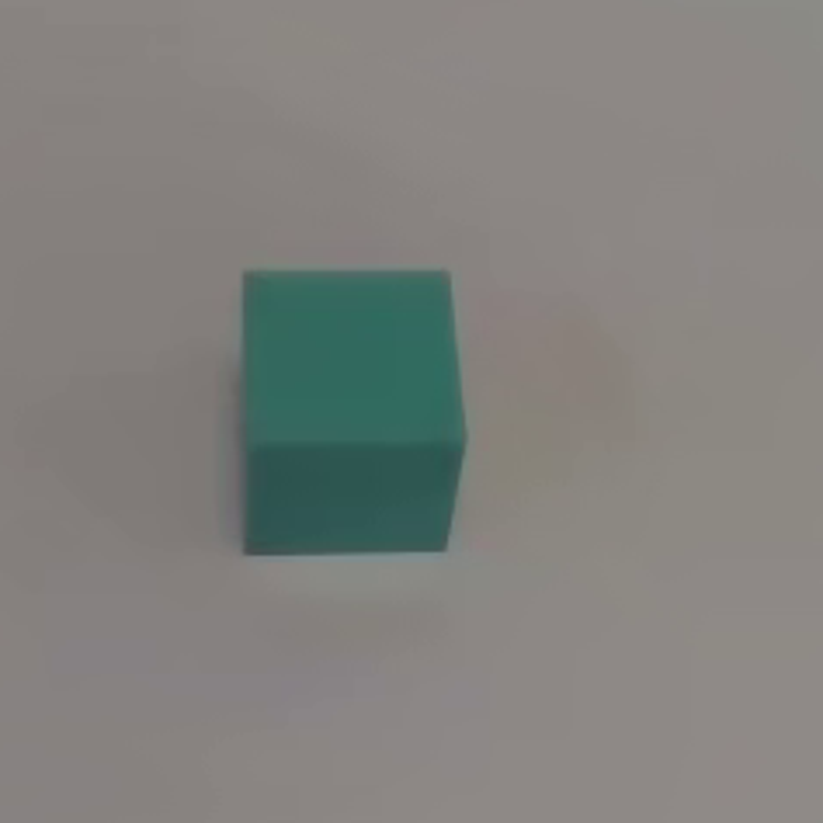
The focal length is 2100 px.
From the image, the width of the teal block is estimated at 3.8cm.
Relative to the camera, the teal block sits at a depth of 35.9cm.
